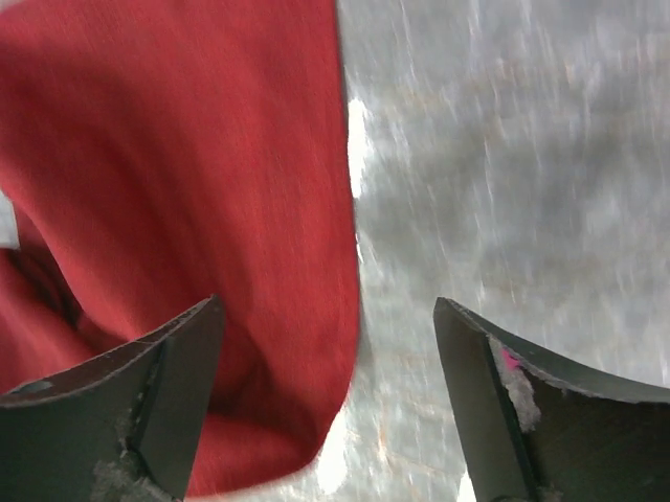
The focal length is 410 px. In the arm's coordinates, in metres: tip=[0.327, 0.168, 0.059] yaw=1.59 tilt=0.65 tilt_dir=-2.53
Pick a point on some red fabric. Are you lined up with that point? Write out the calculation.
Red fabric: at (173, 145)
Where the gripper would land if lowered vertically: (368, 265)
Gap right in the picture ≈ -0.104 m
Gap up in the picture ≈ 0.052 m
Picture right, in the arm's axes = (cos(yaw), sin(yaw)) = (cos(1.59), sin(1.59)) = (-0.019, 1.000)
Picture up, in the arm's axes = (-sin(yaw), cos(yaw)) = (-1.000, -0.019)
Move = gap right × picture right + gap up × picture up = -0.104 × (-0.019, 1.000) + 0.052 × (-1.000, -0.019) = (-0.050, -0.105) m
Target = tip + move = (0.327, 0.168) + (-0.050, -0.105) = (0.277, 0.063) m
Length of the move = √((-0.050)² + (-0.105)²) = 0.116 m
Lined up (within 0.02 m)? 0.116 ≥ 0.02, so no
